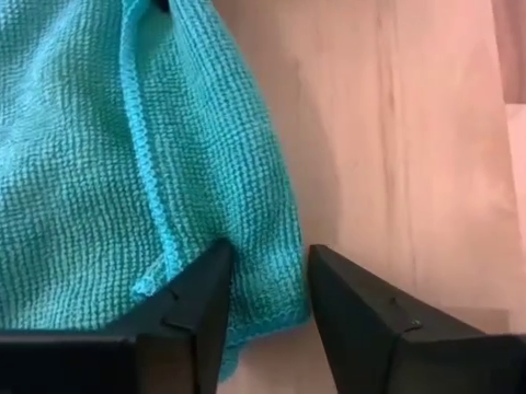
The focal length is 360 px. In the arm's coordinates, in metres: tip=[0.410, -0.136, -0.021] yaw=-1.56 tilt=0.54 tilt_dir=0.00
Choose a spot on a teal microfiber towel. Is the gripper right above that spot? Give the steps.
Teal microfiber towel: at (84, 154)
Spot straight below the gripper: (275, 262)
Error right in the image ≈ -0.055 m
Error up in the image ≈ 0.030 m
Image right, in the arm's axes = (cos(yaw), sin(yaw)) = (cos(-1.56), sin(-1.56)) = (0.011, -1.000)
Image up, in the arm's axes = (-sin(yaw), cos(yaw)) = (1.000, 0.011)
Move = error right · image right + error up · image up = -0.055 · (0.011, -1.000) + 0.030 · (1.000, 0.011) = (0.029, 0.055) m
Goal = tip + move = (0.410, -0.136) + (0.029, 0.055) = (0.439, -0.081) m
Distance to move = √(0.029² + 0.055²) = 0.062 m
Lined up (within 0.02 m)? 0.062 ≥ 0.02, so no
